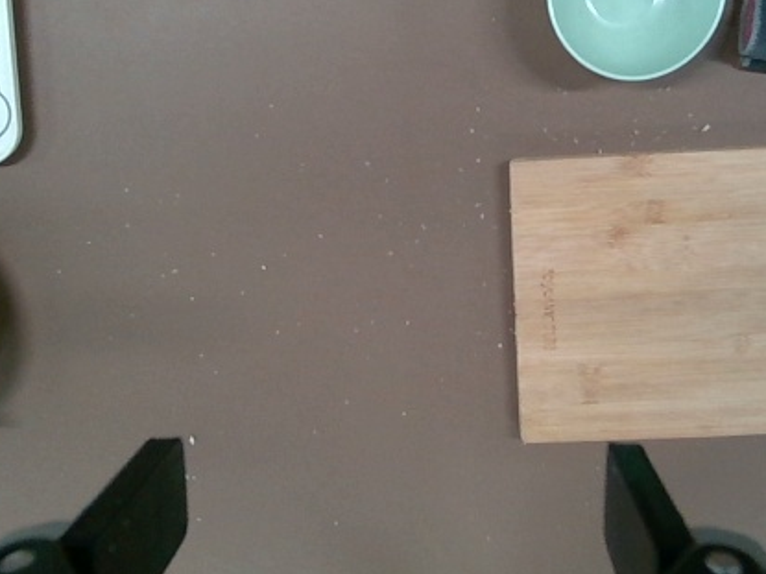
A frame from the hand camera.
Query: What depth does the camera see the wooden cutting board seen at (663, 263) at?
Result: That's 55.3 cm.
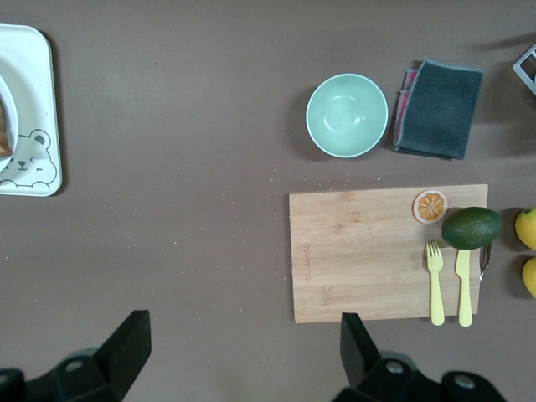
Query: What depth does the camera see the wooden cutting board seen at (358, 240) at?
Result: That's 54.8 cm.
